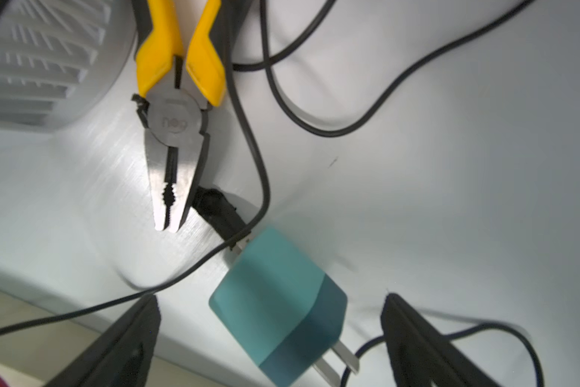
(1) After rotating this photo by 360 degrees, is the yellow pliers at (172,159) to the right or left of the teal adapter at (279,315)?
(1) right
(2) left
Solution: (2)
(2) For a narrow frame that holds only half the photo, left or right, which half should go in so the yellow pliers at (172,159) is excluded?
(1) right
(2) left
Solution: (1)
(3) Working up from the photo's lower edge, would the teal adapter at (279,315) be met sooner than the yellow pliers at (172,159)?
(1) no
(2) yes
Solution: (2)
